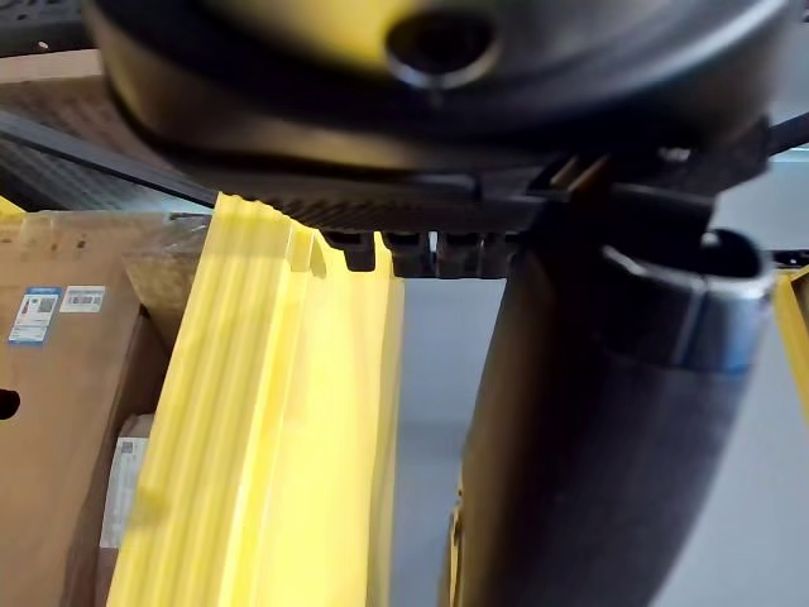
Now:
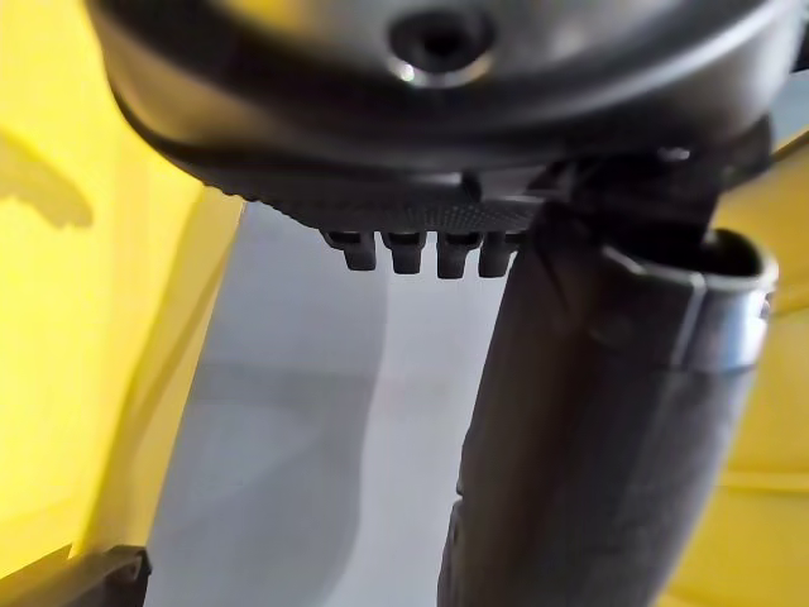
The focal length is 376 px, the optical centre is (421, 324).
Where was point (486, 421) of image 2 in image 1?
on the gripper
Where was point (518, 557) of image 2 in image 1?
on the gripper
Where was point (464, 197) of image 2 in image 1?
on the gripper
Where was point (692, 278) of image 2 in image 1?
on the gripper
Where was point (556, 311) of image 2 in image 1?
on the gripper
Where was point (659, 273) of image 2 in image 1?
on the gripper
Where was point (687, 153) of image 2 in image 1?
on the gripper
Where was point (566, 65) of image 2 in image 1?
on the gripper
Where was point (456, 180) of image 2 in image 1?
on the gripper
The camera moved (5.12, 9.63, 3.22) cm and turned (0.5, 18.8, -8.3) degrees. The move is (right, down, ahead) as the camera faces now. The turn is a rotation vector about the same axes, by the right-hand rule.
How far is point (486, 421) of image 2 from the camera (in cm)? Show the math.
In image 1: it moves with the camera, so can't triangulate
Estimated depth ~ 7.0 cm
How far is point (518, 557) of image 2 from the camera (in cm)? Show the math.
In image 1: it moves with the camera, so can't triangulate
Estimated depth ~ 6.3 cm
